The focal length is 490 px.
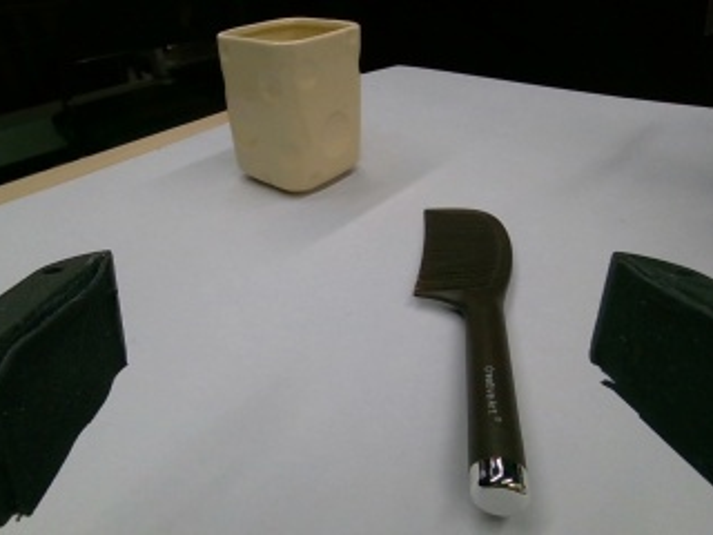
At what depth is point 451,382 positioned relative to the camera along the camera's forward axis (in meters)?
0.219

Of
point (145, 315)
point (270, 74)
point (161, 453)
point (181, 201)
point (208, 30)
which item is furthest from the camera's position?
point (208, 30)

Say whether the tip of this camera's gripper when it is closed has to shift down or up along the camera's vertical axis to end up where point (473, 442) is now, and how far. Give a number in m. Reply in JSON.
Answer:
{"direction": "down", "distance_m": 0.054}

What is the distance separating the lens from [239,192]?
374 millimetres

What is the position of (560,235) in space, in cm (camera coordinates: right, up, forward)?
(13.1, 2.1, 32.1)

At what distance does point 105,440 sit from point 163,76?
1.737m

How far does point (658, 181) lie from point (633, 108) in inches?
7.52

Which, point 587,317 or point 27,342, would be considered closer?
point 27,342

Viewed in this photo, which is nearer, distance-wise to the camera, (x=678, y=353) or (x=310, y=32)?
(x=678, y=353)

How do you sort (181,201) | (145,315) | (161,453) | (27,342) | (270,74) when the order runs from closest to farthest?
(27,342), (161,453), (145,315), (270,74), (181,201)

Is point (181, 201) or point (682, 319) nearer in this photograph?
point (682, 319)

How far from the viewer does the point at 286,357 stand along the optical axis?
0.756ft

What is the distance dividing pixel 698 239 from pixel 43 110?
1.827m

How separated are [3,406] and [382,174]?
0.358m

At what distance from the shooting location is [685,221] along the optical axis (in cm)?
33.3

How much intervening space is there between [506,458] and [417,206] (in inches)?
8.61

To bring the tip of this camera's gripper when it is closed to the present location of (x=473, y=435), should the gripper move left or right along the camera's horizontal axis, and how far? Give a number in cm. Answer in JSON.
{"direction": "right", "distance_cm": 4.0}

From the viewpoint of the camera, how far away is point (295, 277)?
283 mm

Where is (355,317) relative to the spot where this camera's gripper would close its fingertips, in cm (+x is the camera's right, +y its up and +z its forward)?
(-0.3, -1.9, 14.0)

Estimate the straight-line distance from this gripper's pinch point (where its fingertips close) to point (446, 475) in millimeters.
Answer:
102

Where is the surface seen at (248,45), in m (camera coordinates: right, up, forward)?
(-0.072, 0.148, 0.317)

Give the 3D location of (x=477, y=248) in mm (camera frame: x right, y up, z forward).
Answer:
(72, 11, 294)

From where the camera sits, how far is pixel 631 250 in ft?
1.003

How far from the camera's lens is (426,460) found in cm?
18.7

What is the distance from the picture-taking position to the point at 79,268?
0.261 ft

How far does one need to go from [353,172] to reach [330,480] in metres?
0.273

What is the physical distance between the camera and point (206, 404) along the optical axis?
8.14 inches
